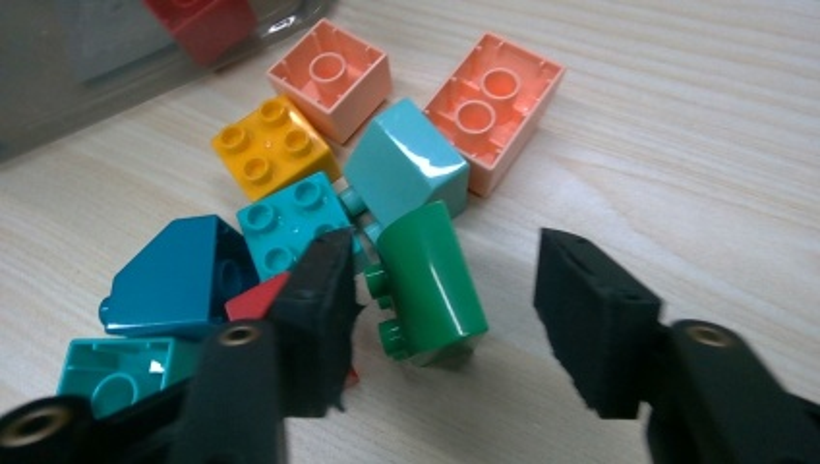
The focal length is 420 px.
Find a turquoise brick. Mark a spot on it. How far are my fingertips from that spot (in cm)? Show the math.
Where the fingertips would meet: pixel (442, 256), depth ≈ 11.2 cm
Turquoise brick: pixel (300, 213), depth ≈ 13.3 cm
Ahead = object depth - fingertip depth = 13.3 - 11.2 = 2.1 cm
Right of the fingertips ≈ -4.3 cm
Down from the fingertips ≈ -1.2 cm
Straight-line distance = √(ahead² + right² + down²) = √(2.1² + (-4.3)² + (-1.2)²) = 4.9 cm
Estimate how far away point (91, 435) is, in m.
0.05
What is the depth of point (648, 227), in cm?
14.3
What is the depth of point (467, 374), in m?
0.13
